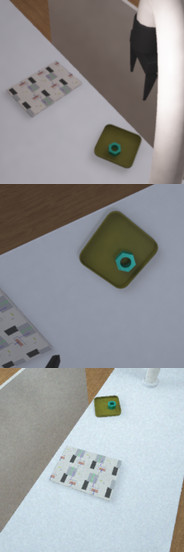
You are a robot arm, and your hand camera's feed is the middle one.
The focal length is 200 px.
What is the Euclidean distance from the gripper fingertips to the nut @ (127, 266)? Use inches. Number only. 12.2
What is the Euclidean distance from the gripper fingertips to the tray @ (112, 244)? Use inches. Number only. 12.5
